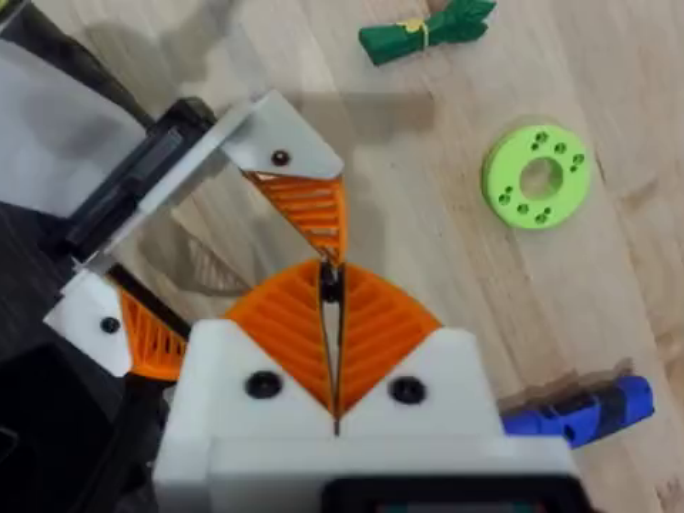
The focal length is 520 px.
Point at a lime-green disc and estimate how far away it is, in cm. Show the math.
Location: (539, 141)
Opposite edges: (483, 177), (589, 177)
Apparent span = 589 - 483 = 106 px
Real span: about 8.9 cm
Depth = focal length * real span / apparent span = 520 * 8.9 / 106 = 43.7 cm
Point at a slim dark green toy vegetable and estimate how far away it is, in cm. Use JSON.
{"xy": [456, 26], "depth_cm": 39.7}
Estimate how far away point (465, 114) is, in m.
0.437
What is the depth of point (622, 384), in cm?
49.7
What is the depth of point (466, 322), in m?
0.488
